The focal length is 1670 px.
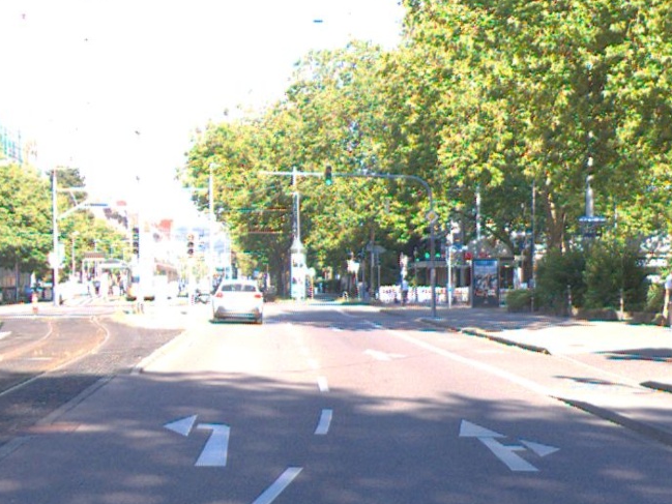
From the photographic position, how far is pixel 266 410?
58.6 feet

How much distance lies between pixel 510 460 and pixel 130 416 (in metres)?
4.97

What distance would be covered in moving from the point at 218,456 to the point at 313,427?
9.01 feet

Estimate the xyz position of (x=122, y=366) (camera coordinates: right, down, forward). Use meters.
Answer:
(-3.11, 1.62, 24.95)

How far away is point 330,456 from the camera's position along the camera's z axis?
13496mm

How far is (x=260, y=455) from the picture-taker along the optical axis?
13.5m

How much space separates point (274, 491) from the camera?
37.6 feet

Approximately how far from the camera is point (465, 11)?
40729mm

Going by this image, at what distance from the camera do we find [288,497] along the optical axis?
36.3 ft

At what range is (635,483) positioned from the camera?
1207 centimetres

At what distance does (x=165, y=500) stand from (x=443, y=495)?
73.0 inches

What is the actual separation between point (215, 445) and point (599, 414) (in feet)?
17.8

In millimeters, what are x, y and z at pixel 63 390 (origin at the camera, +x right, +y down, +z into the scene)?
(-3213, 1572, 20247)

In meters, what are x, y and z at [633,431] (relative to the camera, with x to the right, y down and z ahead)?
(2.90, 1.68, 16.16)

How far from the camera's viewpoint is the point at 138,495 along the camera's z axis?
438 inches

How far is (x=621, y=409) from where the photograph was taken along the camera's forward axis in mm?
18341

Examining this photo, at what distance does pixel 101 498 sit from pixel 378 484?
2.00 m

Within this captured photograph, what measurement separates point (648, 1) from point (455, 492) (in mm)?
28185
